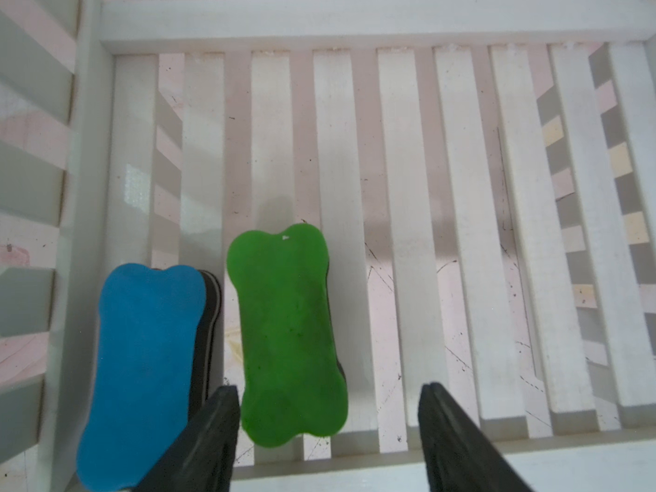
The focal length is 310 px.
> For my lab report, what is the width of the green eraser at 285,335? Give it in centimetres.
3.2 centimetres
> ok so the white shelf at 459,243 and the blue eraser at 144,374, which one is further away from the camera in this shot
The white shelf
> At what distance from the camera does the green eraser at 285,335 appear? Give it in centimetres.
11.2 centimetres
